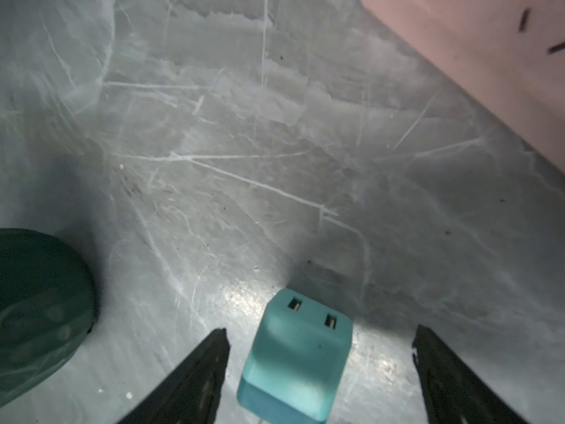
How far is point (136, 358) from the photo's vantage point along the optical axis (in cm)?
16.0

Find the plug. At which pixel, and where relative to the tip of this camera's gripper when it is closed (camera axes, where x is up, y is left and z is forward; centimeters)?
(297, 363), offset (-0.7, 0.7, -0.1)

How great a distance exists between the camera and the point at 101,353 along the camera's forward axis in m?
0.169

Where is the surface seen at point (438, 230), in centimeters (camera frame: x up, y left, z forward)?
(-0.8, -7.2, 10.1)

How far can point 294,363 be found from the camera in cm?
9.4

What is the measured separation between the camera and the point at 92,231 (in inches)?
6.53

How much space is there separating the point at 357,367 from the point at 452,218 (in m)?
0.082

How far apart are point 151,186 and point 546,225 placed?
0.198 m

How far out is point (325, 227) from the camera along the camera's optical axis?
118mm

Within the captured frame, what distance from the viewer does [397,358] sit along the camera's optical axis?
110mm

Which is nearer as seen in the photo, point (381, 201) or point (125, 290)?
point (381, 201)

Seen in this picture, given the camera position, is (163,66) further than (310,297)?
Yes

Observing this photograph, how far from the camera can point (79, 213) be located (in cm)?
16.8

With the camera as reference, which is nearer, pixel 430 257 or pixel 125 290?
pixel 430 257

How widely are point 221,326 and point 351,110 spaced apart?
128 mm

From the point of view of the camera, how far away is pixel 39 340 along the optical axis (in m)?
0.135

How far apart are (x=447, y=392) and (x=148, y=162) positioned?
171 mm

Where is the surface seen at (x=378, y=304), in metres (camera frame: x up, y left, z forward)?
(-0.042, -0.048, 0.111)
